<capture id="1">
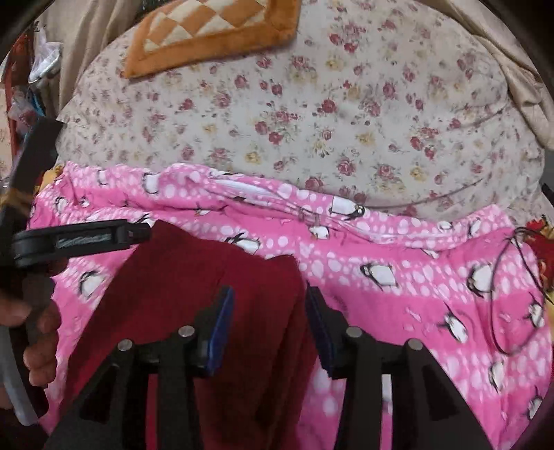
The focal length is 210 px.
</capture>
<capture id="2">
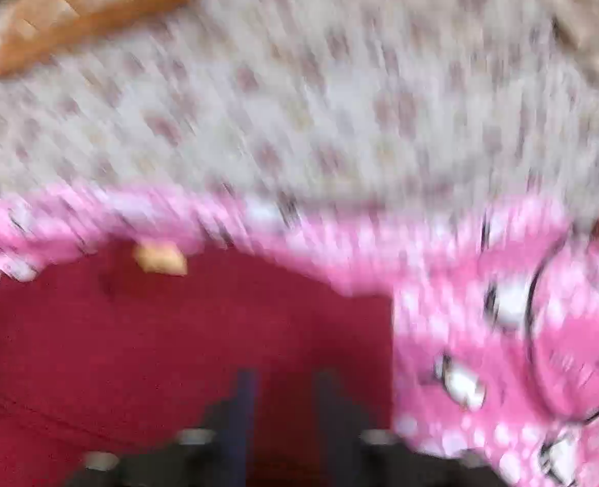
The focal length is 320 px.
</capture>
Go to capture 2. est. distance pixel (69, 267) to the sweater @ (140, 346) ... 15 cm.
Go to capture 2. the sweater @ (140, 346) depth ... 20 cm.
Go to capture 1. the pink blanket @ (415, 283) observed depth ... 22 cm.
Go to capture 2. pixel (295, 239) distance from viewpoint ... 30 cm.
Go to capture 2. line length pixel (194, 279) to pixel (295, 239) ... 10 cm.
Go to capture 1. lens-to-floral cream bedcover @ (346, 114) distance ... 28 cm.
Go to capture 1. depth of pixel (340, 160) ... 28 cm.
